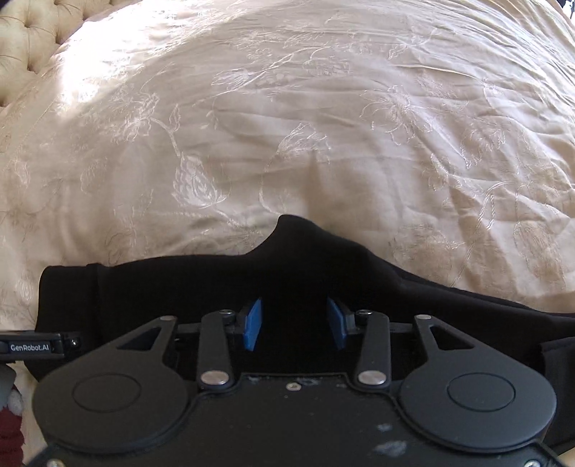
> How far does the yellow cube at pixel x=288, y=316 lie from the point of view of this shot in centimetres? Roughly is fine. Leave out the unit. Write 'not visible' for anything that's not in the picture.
not visible
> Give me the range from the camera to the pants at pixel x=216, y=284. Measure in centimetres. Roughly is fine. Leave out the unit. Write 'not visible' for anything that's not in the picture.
14
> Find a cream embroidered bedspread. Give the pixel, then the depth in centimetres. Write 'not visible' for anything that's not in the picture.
x=288, y=126, 22cm
